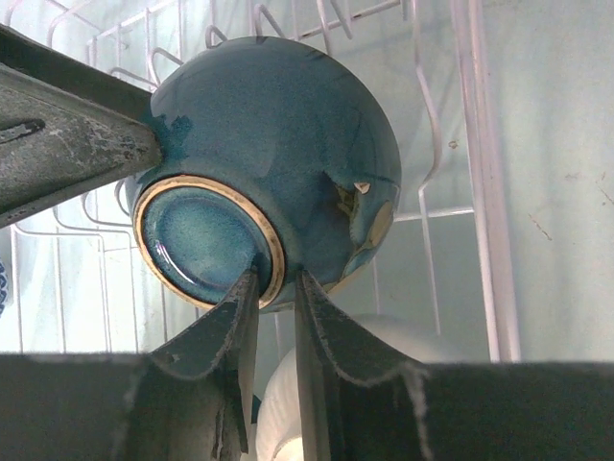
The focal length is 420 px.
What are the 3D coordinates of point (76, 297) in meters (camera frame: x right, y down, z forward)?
(-0.213, 0.061, 0.366)

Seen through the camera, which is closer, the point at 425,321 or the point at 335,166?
the point at 335,166

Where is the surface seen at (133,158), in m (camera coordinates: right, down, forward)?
(-0.056, -0.023, 0.131)

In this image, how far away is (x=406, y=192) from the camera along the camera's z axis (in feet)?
0.754

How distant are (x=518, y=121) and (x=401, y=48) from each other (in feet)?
0.242

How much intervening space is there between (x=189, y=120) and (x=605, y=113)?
0.180 meters

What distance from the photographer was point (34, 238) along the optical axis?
0.399 metres

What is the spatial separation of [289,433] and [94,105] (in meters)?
0.139

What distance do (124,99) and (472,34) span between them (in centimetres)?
17.6

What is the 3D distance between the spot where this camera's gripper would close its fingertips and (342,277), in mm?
26

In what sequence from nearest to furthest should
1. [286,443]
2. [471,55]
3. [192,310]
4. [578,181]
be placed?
1. [286,443]
2. [578,181]
3. [471,55]
4. [192,310]

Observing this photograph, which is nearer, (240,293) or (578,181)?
(240,293)

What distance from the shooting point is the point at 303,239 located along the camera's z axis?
14.0 centimetres

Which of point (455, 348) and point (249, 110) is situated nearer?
point (249, 110)

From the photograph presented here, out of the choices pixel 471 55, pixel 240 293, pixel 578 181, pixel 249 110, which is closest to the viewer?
pixel 240 293

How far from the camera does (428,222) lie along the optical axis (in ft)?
0.732

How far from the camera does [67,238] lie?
373 millimetres

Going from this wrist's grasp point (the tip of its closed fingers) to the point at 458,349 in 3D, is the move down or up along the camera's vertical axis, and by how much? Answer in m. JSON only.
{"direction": "down", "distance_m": 0.044}

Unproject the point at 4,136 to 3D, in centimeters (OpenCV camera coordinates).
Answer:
(-8.8, -2.7, 11.4)

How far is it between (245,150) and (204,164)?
1.4 centimetres

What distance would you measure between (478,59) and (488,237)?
0.295 ft

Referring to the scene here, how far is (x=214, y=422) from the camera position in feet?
0.170

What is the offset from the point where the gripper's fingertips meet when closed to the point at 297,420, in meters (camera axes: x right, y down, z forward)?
(0.007, 0.058, 0.014)

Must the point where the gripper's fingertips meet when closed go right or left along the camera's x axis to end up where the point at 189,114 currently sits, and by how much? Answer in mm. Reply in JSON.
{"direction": "left", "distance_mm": 29}

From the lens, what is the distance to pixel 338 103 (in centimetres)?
14.7

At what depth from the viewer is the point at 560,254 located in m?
0.197

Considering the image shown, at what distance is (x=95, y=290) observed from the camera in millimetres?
352
